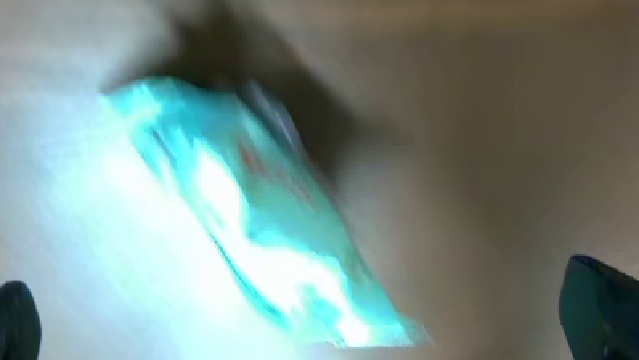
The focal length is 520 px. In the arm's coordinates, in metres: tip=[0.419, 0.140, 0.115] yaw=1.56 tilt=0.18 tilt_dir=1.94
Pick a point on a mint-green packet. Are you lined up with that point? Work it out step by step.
Mint-green packet: at (235, 190)
Spot straight below the gripper: (234, 100)
Error right in the image ≈ -0.004 m
Error up in the image ≈ -0.012 m
Image right, in the arm's axes = (cos(yaw), sin(yaw)) = (cos(1.56), sin(1.56)) = (0.011, 1.000)
Image up, in the arm's axes = (-sin(yaw), cos(yaw)) = (-1.000, 0.011)
Move = error right × image right + error up × image up = -0.004 × (0.011, 1.000) + (-0.012) × (-1.000, 0.011) = (0.012, -0.004) m
New position = tip + move = (0.419, 0.140) + (0.012, -0.004) = (0.431, 0.136) m
Distance to move = √(0.012² + (-0.004)²) = 0.013 m
Lined up (within 0.02 m)? 0.013 < 0.02, so yes
